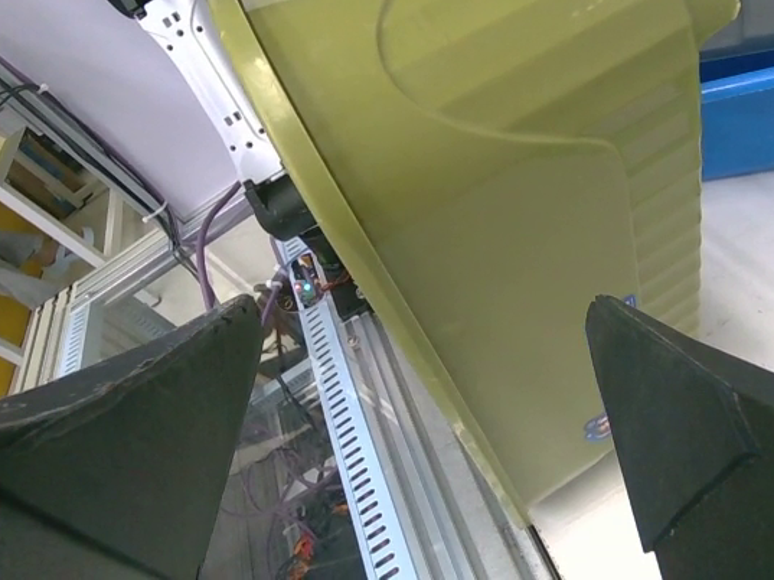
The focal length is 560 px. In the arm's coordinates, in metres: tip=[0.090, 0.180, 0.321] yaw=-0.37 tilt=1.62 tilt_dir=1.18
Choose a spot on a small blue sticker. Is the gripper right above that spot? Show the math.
Small blue sticker: pixel (595, 435)
Going straight down, the gripper lands at: (635, 562)
Gap right in the picture ≈ 0.004 m
Gap up in the picture ≈ 0.050 m
Picture right, in the arm's axes = (cos(yaw), sin(yaw)) = (cos(-0.37), sin(-0.37)) = (0.932, -0.362)
Picture up, in the arm's axes = (-sin(yaw), cos(yaw)) = (0.362, 0.932)
Move = gap right × picture right + gap up × picture up = 0.004 × (0.932, -0.362) + 0.050 × (0.362, 0.932) = (0.022, 0.045) m
Target = tip + move = (0.090, 0.180) + (0.022, 0.045) = (0.112, 0.225) m
Length of the move = √(0.022² + 0.045²) = 0.050 m
Lined up (within 0.02 m)? 0.050 ≥ 0.02, so no
